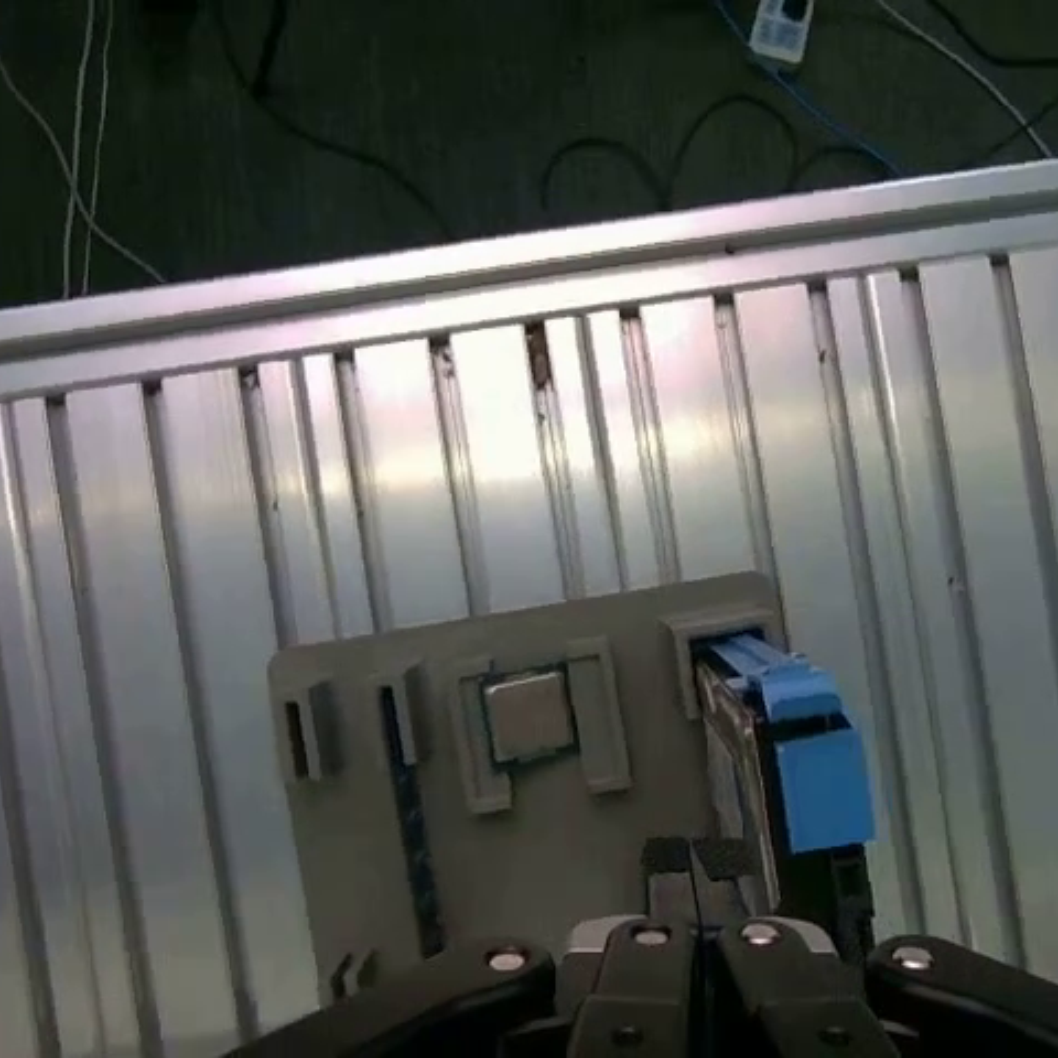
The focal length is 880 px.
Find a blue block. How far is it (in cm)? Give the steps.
Pixel: (825, 787)
Endpoints: (816, 736), (835, 845)
Size in pixels = √((835 - 816)² + (845 - 736)²) = 111 px
Physical size ≈ 2.6 cm
Depth = focal length × physical size / size in pixels = 880 × 2.6 / 111 = 20.6 cm
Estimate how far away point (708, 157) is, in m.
1.207
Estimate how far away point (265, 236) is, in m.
1.194
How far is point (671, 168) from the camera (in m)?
1.206
